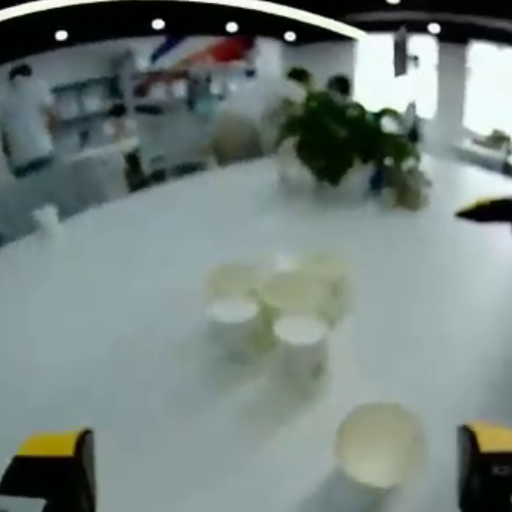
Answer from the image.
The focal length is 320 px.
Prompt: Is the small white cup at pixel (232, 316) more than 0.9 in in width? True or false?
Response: True

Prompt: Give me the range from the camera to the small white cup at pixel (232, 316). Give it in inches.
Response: 12.8 in, roughly.

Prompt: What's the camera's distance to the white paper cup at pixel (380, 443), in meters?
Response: Looks like 0.202 m.

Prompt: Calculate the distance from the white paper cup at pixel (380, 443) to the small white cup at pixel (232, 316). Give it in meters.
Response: Estimated: 0.188 m.

